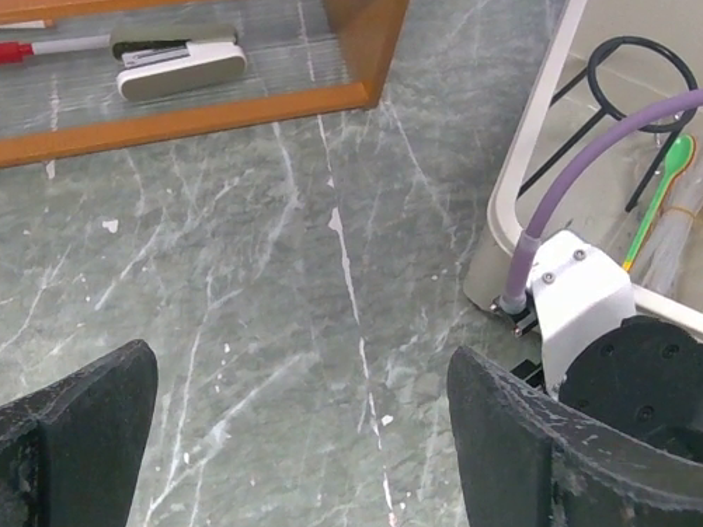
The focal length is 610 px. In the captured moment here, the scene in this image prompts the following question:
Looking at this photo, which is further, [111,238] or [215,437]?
[111,238]

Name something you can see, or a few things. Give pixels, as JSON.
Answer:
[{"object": "black wire tripod", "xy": [643, 76]}]

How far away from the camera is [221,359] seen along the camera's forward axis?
0.441m

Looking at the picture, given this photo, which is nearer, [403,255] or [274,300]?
[274,300]

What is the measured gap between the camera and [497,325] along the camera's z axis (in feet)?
1.586

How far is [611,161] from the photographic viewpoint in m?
0.554

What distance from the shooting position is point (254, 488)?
1.345ft

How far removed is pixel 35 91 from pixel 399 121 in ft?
1.026

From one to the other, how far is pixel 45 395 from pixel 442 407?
1.246ft

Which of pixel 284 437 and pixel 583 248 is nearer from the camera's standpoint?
pixel 583 248

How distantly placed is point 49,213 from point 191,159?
12.0 cm

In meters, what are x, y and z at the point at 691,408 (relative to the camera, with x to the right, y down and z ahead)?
(0.114, 0.049, 0.206)

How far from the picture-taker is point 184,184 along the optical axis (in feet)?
1.614

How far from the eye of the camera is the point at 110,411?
113 mm

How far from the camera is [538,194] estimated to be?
20.77 inches

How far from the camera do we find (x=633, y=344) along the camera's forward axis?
0.799ft

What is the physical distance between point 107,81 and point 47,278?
182mm

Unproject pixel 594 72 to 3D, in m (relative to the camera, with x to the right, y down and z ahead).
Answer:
(0.169, -0.134, 0.434)
